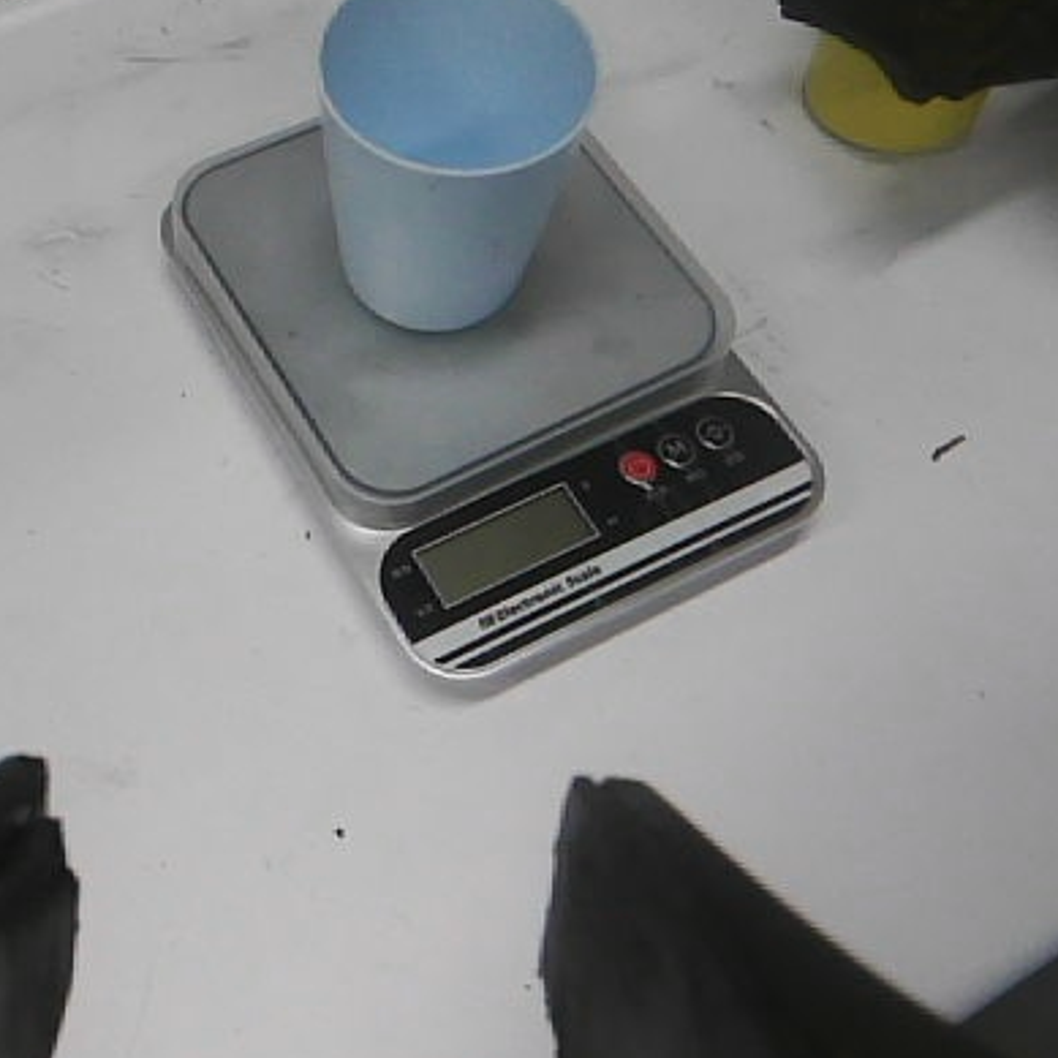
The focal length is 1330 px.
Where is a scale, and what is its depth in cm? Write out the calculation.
Location: (534, 477)
Edge pixels: (300, 464), (678, 248)
Span in the image = sqrt((678 - 300)^2 + (464 - 248)^2) = 435 px
Actual span: about 14.4 cm
Depth = focal length * actual span / span in the image = 1330 * 14.4 / 435 = 44.0 cm
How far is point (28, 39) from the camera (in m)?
0.523
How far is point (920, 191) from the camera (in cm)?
49.5
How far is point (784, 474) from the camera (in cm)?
41.3
